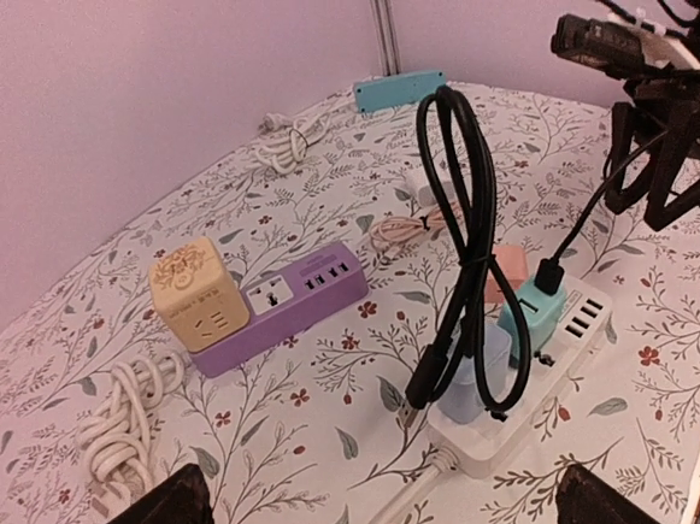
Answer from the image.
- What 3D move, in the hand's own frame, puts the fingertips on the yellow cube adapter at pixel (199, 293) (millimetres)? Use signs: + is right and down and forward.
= -123, 27, 168
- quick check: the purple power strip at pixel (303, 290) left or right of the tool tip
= left
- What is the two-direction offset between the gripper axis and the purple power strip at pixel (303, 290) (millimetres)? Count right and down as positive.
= -64, 54
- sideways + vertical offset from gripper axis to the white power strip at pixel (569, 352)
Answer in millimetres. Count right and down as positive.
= 120, 56
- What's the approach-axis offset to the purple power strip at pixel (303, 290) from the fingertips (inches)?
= 9.0
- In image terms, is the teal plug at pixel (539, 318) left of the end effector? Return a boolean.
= false
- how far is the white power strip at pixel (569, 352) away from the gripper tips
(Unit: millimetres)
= 194
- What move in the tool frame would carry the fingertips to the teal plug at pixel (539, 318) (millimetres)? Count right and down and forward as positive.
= 88, 24, 130
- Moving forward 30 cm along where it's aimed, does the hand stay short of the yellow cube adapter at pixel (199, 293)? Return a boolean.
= false
